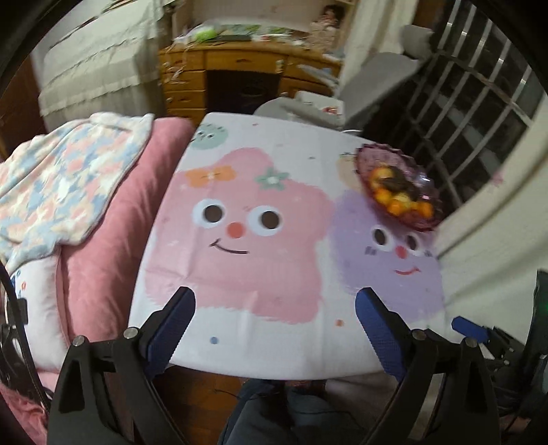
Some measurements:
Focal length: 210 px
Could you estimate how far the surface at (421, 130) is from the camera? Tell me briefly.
Looking through the camera, the surface at (421, 130) is about 0.643m away.
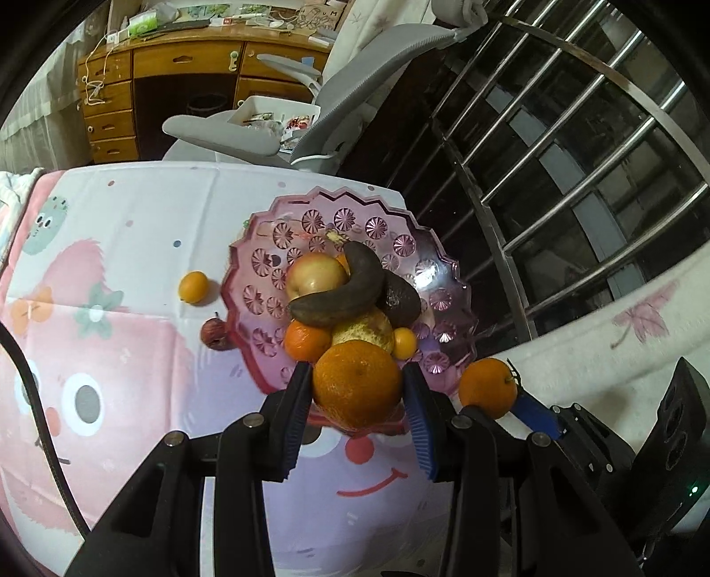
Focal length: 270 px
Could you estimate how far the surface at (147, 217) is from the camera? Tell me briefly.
Looking through the camera, the surface at (147, 217) is about 0.277m away.
